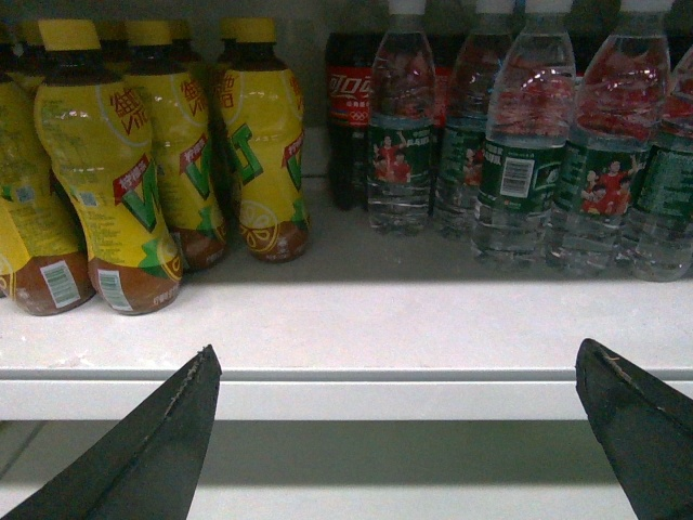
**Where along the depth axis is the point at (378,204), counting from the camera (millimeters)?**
455 millimeters

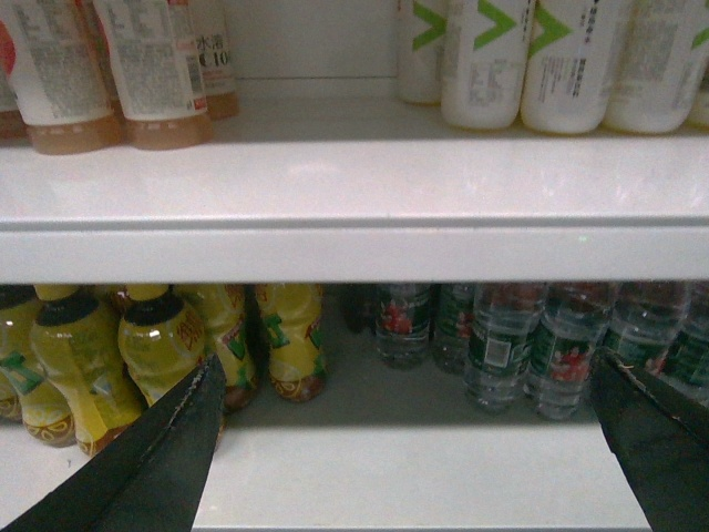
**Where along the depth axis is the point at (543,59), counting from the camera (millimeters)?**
336 millimeters

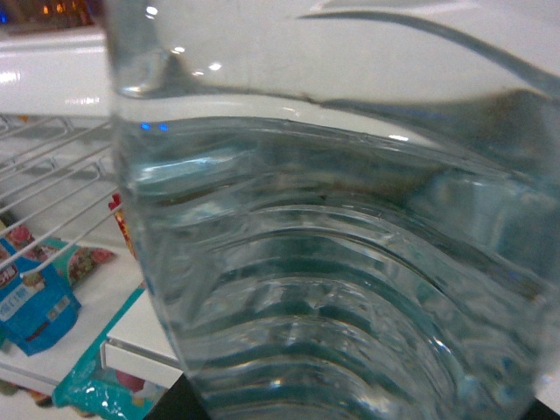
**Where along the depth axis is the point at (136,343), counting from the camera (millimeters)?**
376 millimeters

